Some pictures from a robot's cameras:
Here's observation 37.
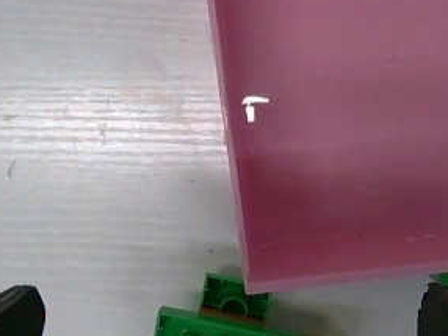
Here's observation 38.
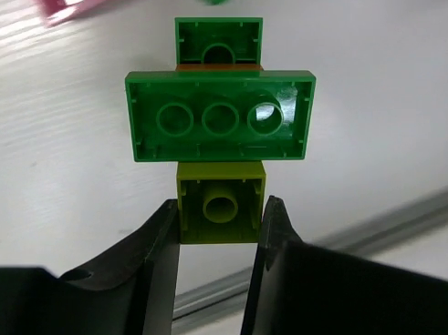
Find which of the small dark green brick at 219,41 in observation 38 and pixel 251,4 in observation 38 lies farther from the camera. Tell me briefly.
It would be pixel 251,4 in observation 38.

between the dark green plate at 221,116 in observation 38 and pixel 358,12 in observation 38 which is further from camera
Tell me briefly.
Farther: pixel 358,12 in observation 38

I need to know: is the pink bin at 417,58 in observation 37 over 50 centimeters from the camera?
No

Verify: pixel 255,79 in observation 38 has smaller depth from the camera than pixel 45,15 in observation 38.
Yes

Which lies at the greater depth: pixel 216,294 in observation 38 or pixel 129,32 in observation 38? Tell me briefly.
pixel 216,294 in observation 38

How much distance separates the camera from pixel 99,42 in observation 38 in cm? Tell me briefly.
It's about 22.7 centimeters away.

